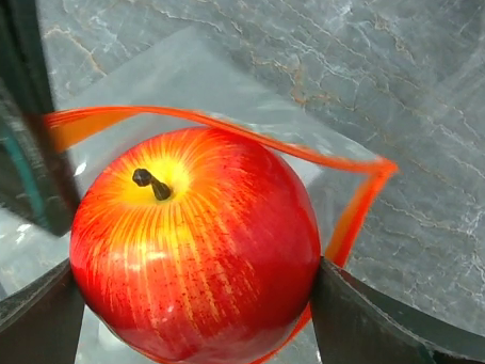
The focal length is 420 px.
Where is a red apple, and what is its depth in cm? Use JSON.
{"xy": [195, 236], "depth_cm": 11.4}
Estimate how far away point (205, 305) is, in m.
0.114
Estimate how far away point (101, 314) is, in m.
0.126
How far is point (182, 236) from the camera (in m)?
0.114
